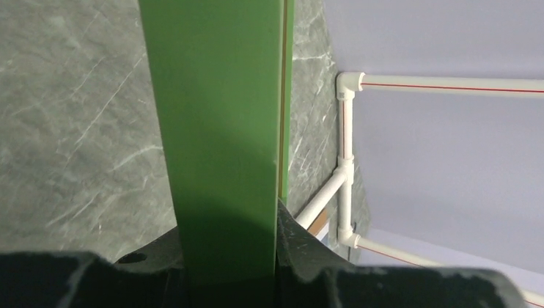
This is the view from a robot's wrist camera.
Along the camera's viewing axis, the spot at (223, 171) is 0.066 meters out.
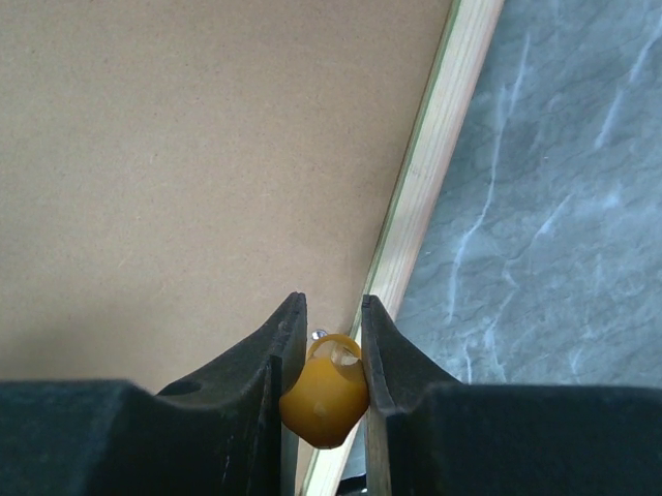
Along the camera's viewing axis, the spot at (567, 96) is 0.184 meters out.
